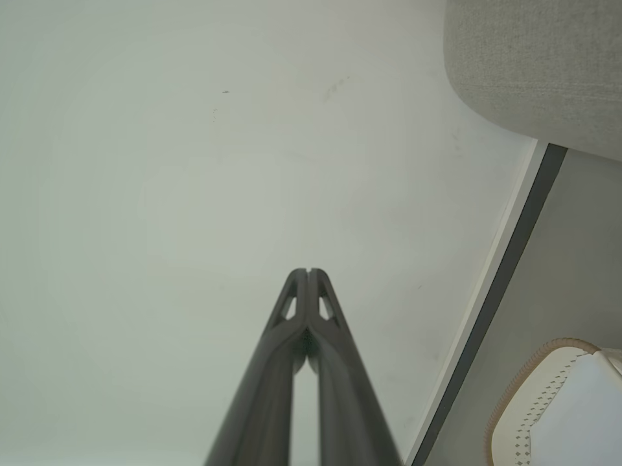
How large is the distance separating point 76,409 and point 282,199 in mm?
743

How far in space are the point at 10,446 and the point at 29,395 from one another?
23.3 cm

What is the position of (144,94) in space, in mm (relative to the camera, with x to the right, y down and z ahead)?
(-255, -212, 491)

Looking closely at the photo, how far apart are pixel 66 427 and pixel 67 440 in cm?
5.3

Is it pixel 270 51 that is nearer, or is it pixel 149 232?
pixel 270 51

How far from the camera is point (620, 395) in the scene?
34.2 centimetres

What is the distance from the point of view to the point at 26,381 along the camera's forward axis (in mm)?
677

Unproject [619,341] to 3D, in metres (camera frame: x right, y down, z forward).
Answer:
(0.456, 0.159, 0.430)

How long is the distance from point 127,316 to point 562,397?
2.550 ft

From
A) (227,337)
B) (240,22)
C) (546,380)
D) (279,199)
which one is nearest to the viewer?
(546,380)

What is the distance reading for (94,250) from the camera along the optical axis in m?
0.579

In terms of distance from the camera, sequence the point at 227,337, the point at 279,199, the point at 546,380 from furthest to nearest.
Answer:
the point at 227,337, the point at 279,199, the point at 546,380

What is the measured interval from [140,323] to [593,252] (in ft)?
2.788

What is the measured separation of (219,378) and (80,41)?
26.95 inches

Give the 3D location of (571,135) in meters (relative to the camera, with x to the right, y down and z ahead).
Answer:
(0.204, -0.077, 0.245)

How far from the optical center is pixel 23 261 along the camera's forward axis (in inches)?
22.60

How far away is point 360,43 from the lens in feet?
1.581

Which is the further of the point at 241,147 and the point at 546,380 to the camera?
the point at 241,147

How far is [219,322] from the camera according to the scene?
657mm

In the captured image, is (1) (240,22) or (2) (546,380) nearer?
(2) (546,380)

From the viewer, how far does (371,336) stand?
0.690 m

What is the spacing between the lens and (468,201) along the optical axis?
58.4cm

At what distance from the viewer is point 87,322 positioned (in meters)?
0.635
